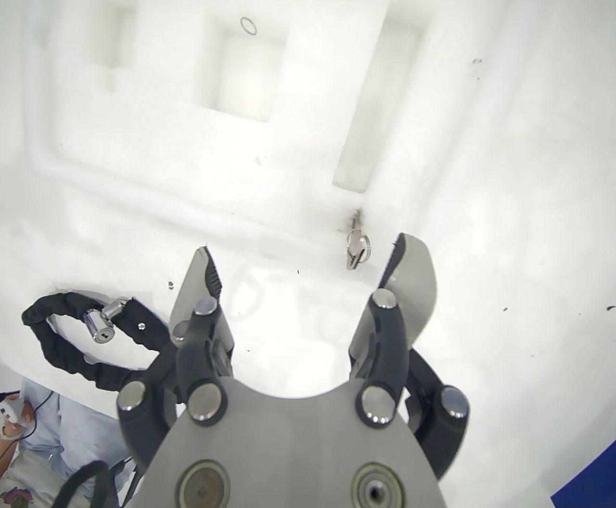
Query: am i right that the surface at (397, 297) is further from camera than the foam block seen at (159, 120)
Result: No.
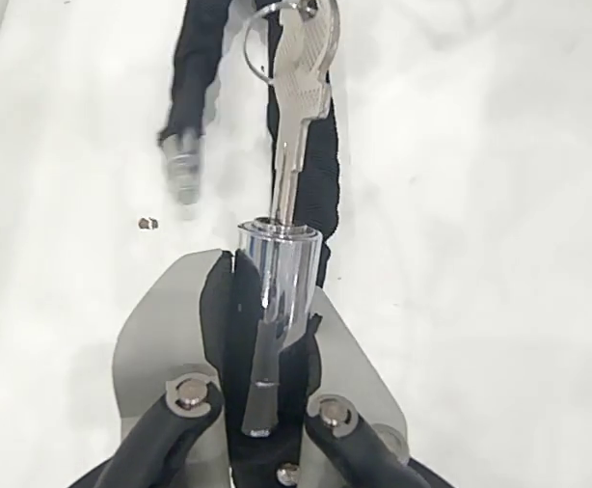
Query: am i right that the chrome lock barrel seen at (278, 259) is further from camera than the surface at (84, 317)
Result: No.
